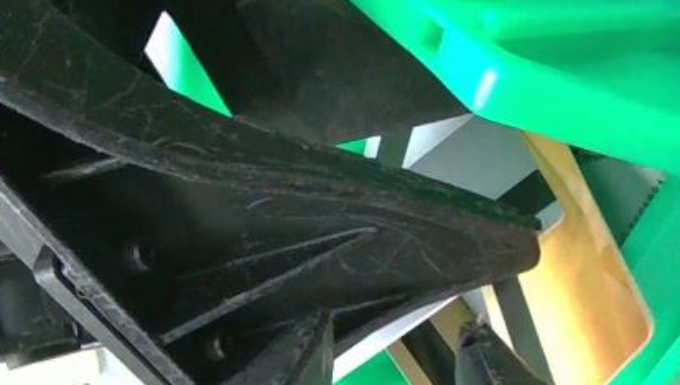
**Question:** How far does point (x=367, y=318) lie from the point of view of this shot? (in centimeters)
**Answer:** roughly 15.2 cm

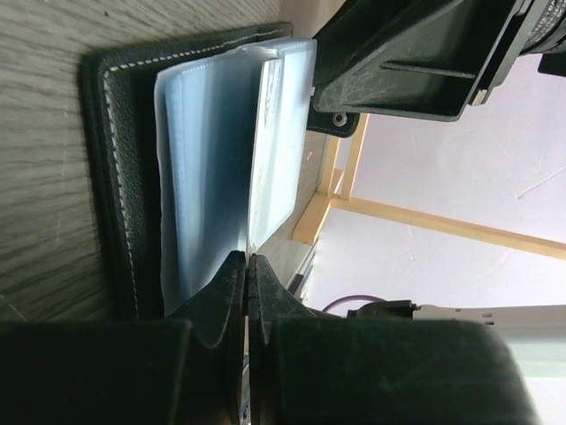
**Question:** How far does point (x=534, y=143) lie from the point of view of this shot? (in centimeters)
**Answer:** roughly 63.2 cm

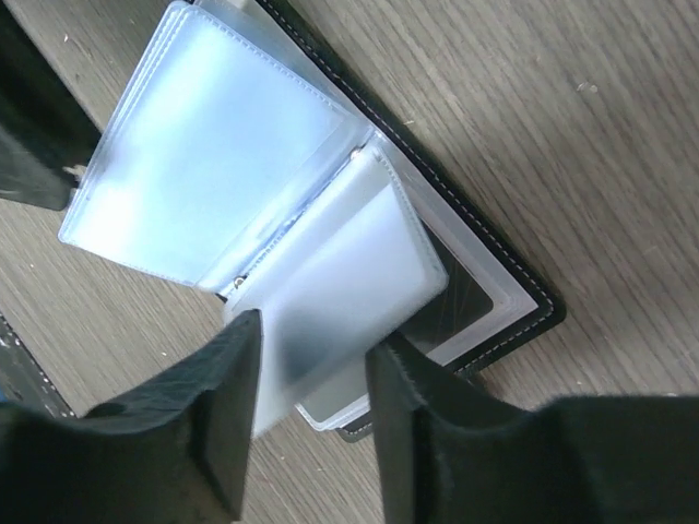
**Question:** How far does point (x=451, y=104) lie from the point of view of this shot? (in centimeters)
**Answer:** roughly 13.9 cm

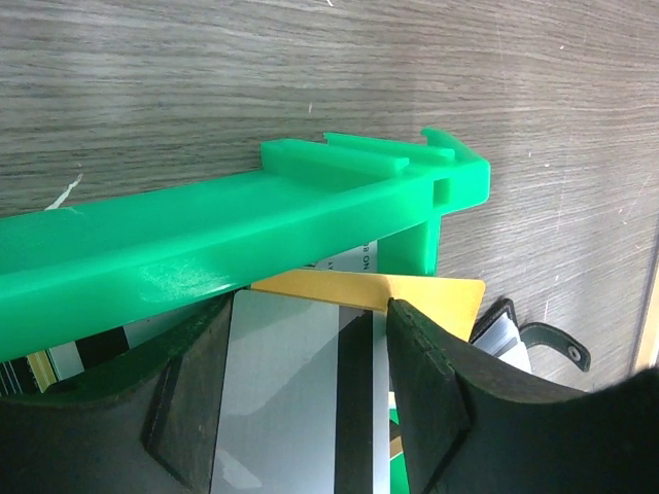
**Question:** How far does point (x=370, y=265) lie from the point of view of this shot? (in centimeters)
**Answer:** roughly 16.0 cm

